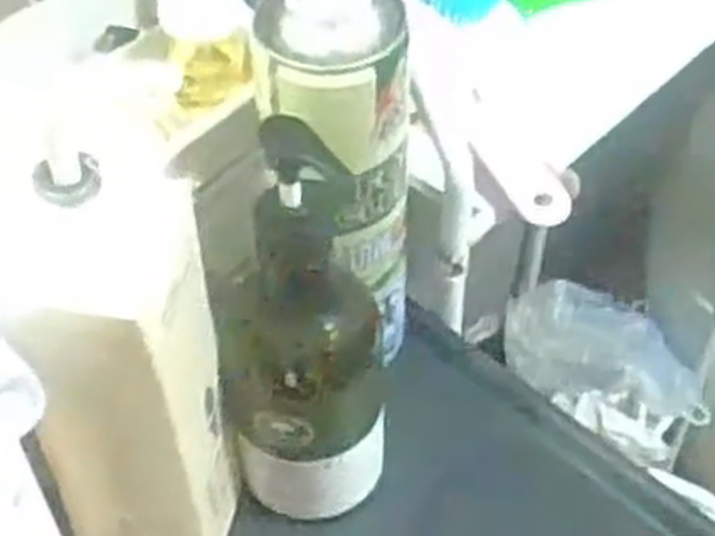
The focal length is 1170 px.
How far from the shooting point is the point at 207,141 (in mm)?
530

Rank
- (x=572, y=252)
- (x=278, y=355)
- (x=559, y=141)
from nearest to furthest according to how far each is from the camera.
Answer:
(x=278, y=355)
(x=559, y=141)
(x=572, y=252)

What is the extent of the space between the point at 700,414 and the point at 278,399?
36.59 inches

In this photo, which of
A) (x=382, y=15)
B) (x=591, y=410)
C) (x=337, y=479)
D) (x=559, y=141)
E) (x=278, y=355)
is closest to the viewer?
(x=382, y=15)

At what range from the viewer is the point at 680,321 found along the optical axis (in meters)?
1.300

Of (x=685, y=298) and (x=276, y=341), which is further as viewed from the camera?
(x=685, y=298)

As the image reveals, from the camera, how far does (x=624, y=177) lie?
1.318 meters

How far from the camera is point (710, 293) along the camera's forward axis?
1.243 meters

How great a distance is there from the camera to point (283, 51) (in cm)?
45.9

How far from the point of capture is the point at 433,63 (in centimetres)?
67.7

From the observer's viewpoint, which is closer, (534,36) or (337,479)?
(337,479)

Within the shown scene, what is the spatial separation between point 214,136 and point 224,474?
155mm

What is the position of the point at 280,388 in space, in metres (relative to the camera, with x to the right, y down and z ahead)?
(-0.034, 0.053, 0.509)

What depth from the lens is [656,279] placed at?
1.315 meters

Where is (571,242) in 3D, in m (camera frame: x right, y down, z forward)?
(0.249, -0.030, 1.361)

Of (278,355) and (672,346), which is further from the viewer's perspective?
(672,346)

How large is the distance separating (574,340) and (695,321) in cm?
14.3

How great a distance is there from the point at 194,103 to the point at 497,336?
2.855 feet

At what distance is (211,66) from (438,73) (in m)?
0.170

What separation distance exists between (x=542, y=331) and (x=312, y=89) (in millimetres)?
944

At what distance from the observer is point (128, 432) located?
0.483 metres

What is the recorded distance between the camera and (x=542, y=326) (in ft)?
4.484

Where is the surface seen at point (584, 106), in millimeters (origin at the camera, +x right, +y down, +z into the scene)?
(133, -94, 681)
